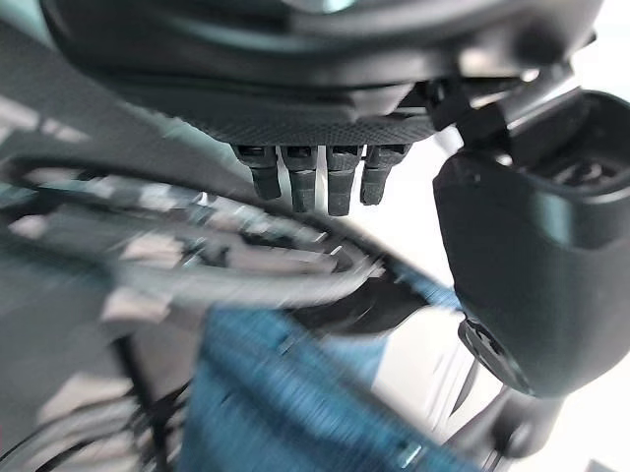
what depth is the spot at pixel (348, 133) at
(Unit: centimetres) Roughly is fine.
It's about 7 cm away.

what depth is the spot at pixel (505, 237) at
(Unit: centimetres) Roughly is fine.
It's about 6 cm away.

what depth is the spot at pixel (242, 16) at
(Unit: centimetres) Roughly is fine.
It's about 5 cm away.

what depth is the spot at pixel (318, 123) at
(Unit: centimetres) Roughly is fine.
It's about 7 cm away.

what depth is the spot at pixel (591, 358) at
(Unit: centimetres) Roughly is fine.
It's about 6 cm away.

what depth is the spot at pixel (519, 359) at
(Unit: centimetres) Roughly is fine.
It's about 7 cm away.

